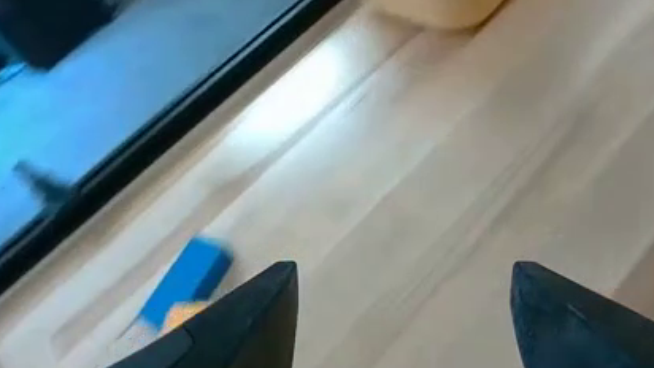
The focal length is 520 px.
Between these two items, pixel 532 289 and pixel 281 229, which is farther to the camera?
pixel 281 229

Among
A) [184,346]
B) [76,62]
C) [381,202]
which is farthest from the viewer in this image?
[76,62]

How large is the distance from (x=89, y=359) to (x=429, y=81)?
28.9 centimetres

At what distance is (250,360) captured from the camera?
0.241ft

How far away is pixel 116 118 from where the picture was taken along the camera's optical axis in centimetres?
204.4

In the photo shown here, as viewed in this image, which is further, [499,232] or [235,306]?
[499,232]

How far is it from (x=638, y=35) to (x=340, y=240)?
231 millimetres

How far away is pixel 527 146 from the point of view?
300 millimetres

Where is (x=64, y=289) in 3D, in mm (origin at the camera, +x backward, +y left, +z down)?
(-377, 187, 76)

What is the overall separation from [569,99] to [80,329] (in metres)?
0.35

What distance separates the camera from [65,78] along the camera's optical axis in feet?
7.80

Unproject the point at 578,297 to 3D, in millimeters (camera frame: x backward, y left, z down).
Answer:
(-83, -42, 19)

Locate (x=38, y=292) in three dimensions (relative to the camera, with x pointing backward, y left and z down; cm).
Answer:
(-38.5, 20.8, 7.9)

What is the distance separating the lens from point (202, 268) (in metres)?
0.32

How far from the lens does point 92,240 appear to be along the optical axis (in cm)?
39.7

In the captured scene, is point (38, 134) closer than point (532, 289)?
No

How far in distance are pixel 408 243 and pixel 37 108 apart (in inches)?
95.26

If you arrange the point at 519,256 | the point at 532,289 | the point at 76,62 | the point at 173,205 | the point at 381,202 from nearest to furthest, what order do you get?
the point at 532,289 < the point at 519,256 < the point at 381,202 < the point at 173,205 < the point at 76,62

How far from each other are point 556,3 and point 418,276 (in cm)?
22.9

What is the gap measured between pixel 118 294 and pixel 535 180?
0.28 meters

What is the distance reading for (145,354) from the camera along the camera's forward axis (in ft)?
0.22

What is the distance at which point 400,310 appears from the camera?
0.27m

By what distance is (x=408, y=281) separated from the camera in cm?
27.8
